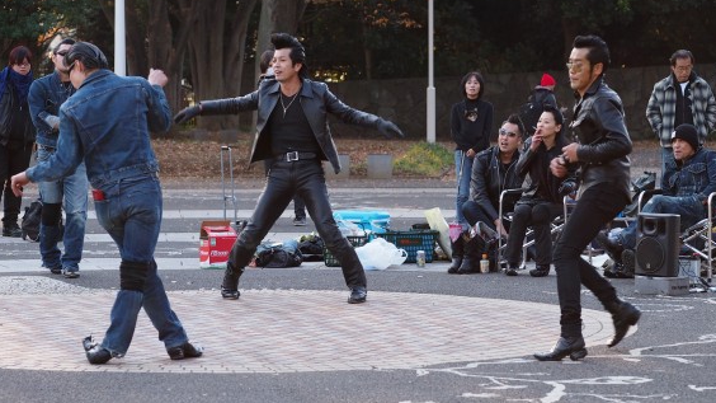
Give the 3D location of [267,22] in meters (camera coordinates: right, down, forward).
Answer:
(-1.66, -3.27, 29.06)

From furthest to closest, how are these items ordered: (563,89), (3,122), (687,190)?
(563,89)
(3,122)
(687,190)

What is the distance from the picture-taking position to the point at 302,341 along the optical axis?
9658 mm

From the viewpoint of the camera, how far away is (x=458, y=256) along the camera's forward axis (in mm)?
14020

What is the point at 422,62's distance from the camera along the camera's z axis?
4768 centimetres

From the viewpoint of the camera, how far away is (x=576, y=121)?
360 inches

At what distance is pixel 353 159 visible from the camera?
32.2 m

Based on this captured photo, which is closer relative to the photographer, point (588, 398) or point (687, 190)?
point (588, 398)

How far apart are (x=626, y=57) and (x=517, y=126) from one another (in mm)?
32905

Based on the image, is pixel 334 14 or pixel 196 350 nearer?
pixel 196 350

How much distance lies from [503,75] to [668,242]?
113 ft

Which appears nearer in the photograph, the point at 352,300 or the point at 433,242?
the point at 352,300

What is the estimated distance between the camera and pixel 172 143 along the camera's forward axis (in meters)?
36.1

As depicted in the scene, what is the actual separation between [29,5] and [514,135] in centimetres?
2085

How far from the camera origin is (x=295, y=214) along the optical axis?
1873cm

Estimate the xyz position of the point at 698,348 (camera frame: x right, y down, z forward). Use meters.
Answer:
(2.01, 0.87, 9.41)

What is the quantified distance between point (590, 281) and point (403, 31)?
3719 centimetres

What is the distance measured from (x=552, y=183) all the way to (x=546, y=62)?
33735 mm

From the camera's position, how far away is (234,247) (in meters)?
11.7

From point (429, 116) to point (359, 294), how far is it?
80.7 ft

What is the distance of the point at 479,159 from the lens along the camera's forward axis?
14.5 m

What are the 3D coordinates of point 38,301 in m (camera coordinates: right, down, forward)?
(-2.31, 0.73, 11.53)

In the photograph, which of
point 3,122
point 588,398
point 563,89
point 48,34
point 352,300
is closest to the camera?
point 588,398
